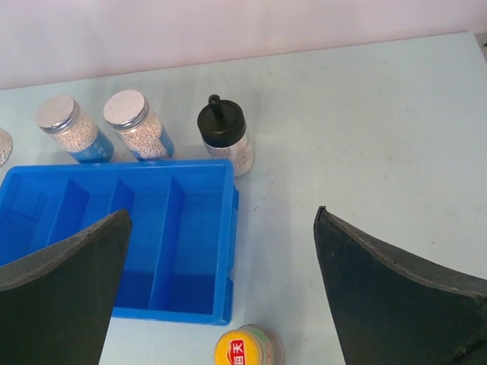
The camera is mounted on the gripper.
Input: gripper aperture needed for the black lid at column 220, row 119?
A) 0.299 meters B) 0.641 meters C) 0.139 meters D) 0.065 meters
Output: D)
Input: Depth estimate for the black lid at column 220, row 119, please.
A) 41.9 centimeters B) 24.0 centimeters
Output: A)
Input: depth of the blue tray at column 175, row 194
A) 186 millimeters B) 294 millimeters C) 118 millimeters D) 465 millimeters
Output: D)
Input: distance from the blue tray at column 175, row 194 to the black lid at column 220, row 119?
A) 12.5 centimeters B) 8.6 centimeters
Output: A)
